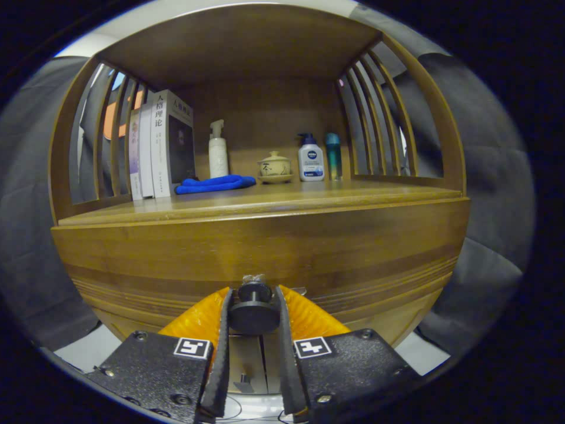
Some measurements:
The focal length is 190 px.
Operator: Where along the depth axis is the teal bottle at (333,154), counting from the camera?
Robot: around 46.0cm
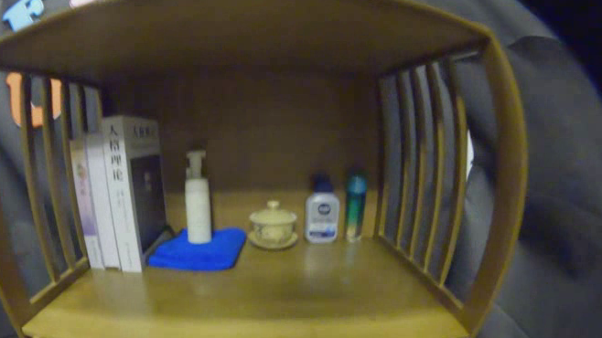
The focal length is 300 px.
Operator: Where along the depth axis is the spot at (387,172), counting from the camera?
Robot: around 54.0cm
